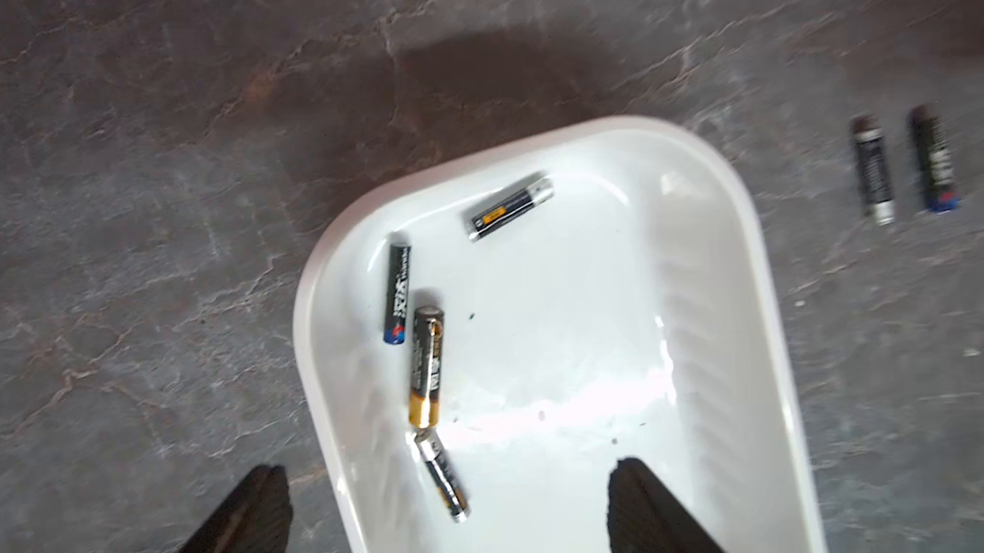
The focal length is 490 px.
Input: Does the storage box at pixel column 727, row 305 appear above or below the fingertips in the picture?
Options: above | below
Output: above
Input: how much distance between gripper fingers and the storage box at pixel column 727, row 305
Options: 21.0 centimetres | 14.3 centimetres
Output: 14.3 centimetres
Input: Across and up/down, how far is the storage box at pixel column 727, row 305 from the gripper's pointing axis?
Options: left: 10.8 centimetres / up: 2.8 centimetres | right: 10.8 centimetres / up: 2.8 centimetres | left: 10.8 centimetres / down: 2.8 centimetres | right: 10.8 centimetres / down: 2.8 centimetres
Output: right: 10.8 centimetres / down: 2.8 centimetres
